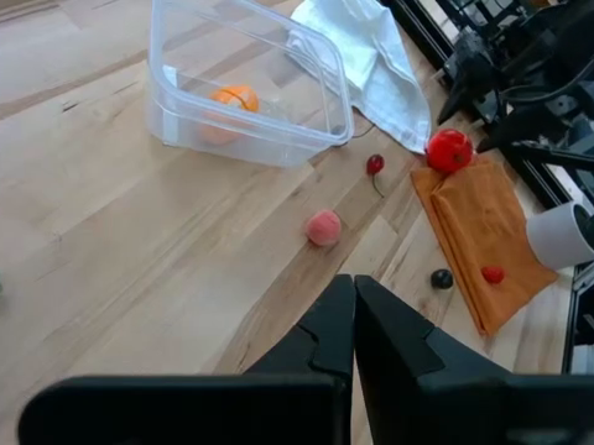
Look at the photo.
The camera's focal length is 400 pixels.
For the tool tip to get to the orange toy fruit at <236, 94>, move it 0.090 metres to the left, 0.044 metres up and 0.289 metres forward.
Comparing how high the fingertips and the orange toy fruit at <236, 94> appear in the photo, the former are lower.
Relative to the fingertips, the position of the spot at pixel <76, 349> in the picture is lower.
